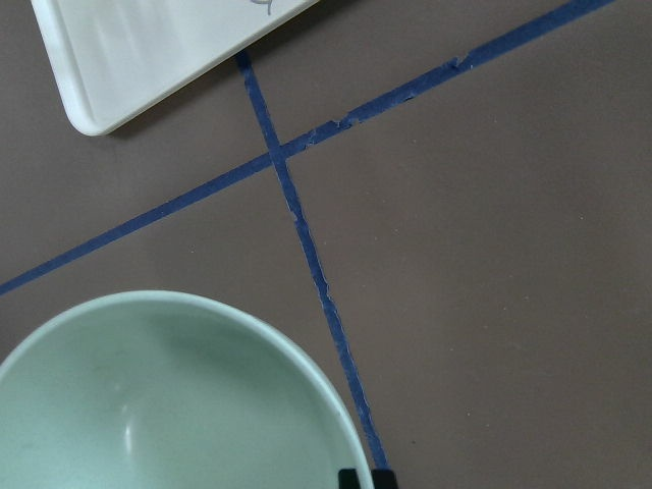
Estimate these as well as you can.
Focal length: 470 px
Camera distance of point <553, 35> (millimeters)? 254 mm
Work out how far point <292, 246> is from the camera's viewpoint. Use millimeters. 334 mm
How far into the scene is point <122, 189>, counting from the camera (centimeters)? 39.6 cm
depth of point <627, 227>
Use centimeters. 24.9 cm
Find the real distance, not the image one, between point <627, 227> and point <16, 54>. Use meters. 0.510 m
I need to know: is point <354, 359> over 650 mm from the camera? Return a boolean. False
